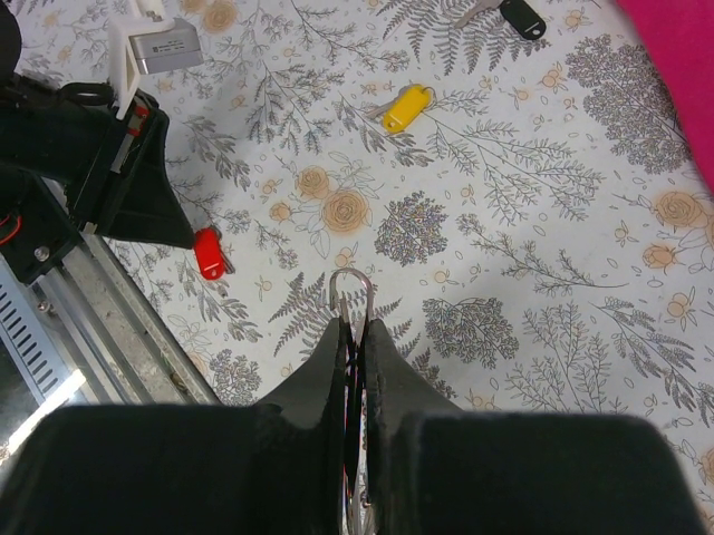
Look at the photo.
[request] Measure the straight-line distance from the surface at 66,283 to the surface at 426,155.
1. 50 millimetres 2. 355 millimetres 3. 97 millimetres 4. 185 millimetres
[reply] 2.
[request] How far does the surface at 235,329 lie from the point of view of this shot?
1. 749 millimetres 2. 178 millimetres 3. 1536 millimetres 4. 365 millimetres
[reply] 4.
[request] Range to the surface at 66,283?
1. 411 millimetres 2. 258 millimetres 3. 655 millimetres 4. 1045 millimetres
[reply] 1.
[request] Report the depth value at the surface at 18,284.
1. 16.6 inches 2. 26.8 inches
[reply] 1.
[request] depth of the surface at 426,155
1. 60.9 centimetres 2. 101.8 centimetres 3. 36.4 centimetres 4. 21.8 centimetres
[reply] 3.
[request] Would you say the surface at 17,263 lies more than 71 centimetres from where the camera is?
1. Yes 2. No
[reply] 2.
